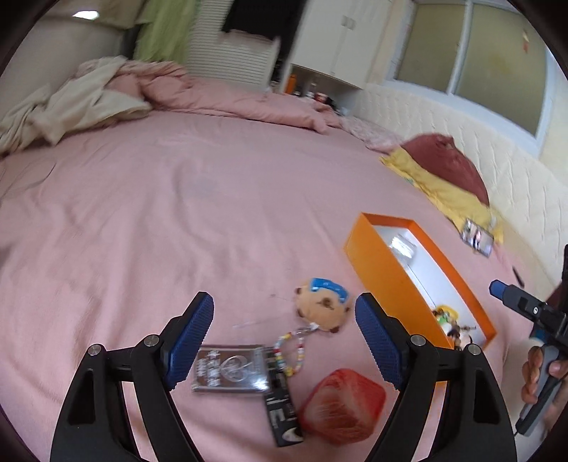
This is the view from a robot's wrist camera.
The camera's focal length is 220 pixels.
1. Judge whether the dark red pillow seen at (447, 164) lies more than 35 cm away from the camera.
Yes
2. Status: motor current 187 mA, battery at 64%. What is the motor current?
187 mA
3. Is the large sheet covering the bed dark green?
No, it's pink.
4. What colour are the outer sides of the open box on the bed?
The outer sides of the box are orange.
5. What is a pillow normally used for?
Resting your head on.
6. Is the pink cotton sheet seen at (177, 213) further away from the camera than the point at (261, 396)?
Yes
